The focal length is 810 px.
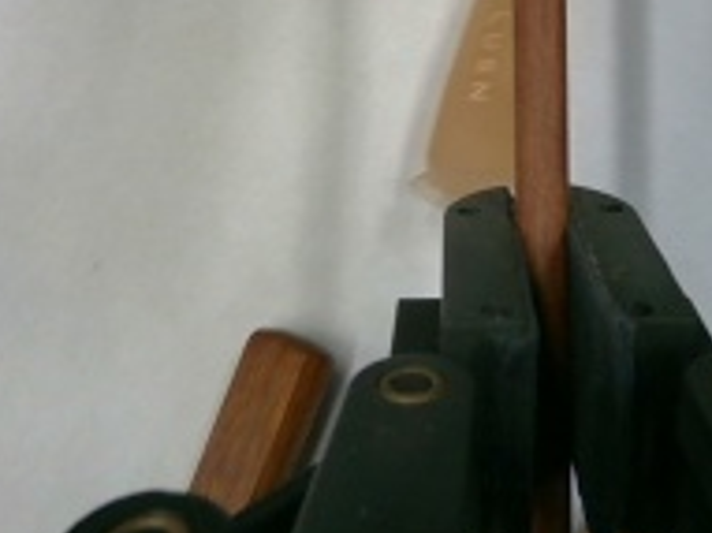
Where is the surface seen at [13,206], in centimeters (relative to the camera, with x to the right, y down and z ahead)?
(-6.8, -1.3, 17.4)

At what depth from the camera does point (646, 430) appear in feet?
0.243

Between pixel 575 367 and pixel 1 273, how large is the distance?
0.413 ft

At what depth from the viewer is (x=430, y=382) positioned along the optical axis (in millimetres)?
71

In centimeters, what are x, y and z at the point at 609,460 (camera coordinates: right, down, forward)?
(2.5, 1.9, 7.7)

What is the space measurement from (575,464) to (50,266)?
0.119 m

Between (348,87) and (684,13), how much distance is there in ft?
0.236

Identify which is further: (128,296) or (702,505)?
(128,296)

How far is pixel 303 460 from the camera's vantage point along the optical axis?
156 millimetres

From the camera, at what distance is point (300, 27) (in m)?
0.171

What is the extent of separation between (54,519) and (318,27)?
10.8 centimetres

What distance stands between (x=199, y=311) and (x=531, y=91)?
0.310 feet

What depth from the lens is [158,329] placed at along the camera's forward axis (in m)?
0.164

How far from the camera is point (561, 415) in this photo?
8.9cm

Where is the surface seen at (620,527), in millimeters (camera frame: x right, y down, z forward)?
(25, 25, 77)

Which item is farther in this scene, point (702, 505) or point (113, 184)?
point (113, 184)

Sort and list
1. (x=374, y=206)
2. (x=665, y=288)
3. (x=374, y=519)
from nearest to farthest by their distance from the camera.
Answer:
(x=374, y=519), (x=665, y=288), (x=374, y=206)

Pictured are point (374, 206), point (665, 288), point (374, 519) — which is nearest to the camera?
point (374, 519)

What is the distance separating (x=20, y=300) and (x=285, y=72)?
0.069 meters

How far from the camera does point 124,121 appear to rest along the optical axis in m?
0.173

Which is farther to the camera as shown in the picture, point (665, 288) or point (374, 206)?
point (374, 206)

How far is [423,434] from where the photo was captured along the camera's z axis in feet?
0.213

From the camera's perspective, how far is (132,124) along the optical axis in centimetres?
17.3
